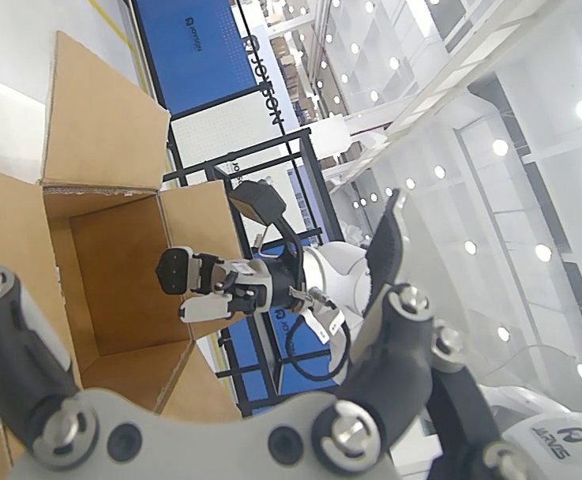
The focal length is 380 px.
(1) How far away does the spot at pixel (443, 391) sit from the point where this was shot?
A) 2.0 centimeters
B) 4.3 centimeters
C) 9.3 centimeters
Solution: C
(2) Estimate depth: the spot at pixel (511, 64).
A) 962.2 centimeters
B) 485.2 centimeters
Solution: B
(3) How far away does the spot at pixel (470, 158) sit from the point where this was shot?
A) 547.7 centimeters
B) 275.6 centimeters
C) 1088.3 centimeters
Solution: A
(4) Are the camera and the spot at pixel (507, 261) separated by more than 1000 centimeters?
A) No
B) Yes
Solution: A
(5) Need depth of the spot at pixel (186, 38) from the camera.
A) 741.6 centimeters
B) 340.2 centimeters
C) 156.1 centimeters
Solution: B
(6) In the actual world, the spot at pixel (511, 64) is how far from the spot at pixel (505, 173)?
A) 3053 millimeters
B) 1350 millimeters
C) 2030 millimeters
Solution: B
